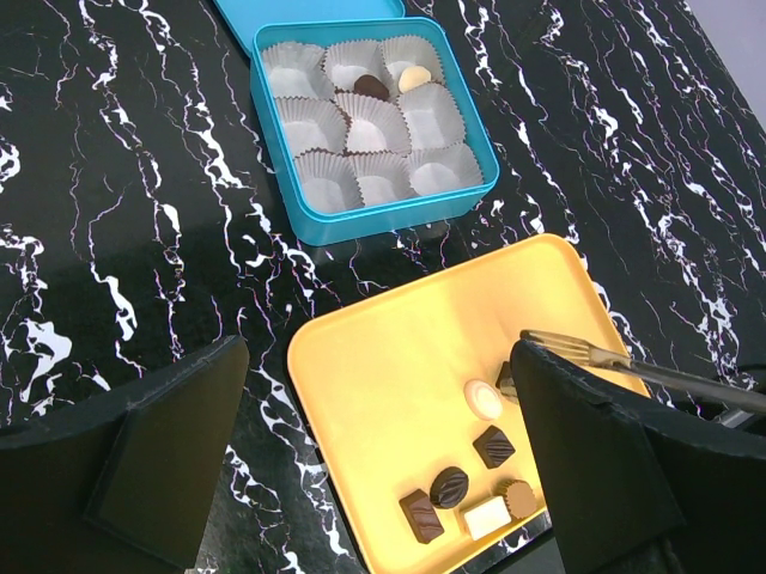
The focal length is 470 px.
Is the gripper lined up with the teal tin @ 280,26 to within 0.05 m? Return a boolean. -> false
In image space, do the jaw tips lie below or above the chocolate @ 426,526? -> above
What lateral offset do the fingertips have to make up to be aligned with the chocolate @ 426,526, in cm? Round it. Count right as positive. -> 3
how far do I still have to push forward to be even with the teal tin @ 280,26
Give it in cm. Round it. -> 35
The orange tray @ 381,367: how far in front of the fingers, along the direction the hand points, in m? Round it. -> 0.12
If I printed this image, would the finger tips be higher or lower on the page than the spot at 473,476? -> higher
